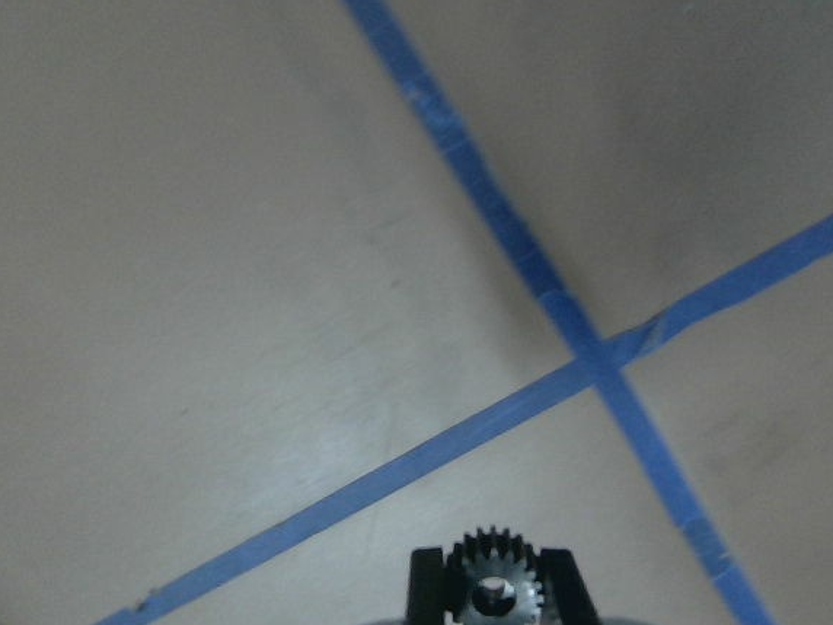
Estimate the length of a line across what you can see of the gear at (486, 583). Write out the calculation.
True size ~ 1.7 cm
Edge pixels: (457, 587), (536, 579)
Size in the image = sqrt((536 - 457)**2 + (587 - 579)**2) = 79 px
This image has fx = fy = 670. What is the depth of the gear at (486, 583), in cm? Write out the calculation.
Depth = focal length * true size / size in the image = 670 * 1.7 / 79 = 14.4 cm
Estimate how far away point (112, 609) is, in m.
0.249
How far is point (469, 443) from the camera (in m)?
0.220
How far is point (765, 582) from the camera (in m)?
0.227
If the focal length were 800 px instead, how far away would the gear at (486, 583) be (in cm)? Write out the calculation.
Depth = focal length * true size / size in the image = 800 * 1.7 / 79 = 17.2 cm
